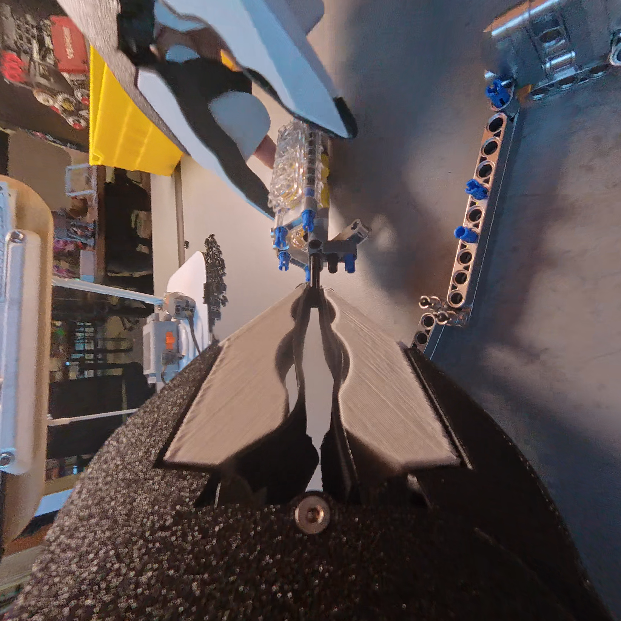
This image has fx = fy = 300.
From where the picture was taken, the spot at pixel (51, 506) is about 68.0in away.
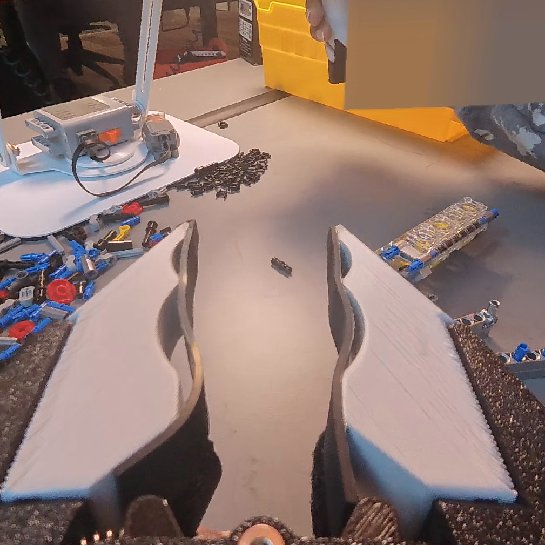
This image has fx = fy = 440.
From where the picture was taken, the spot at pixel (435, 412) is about 2.9in away.
